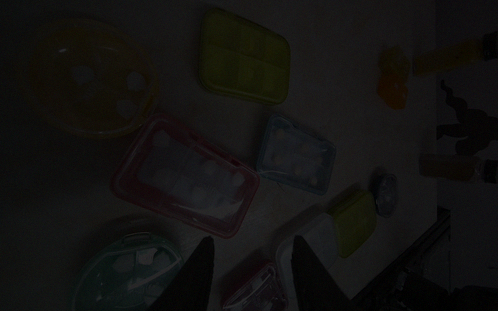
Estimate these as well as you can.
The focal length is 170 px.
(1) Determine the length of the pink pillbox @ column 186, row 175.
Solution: 11.5 cm
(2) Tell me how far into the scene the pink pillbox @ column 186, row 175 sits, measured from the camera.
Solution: 14.9 cm
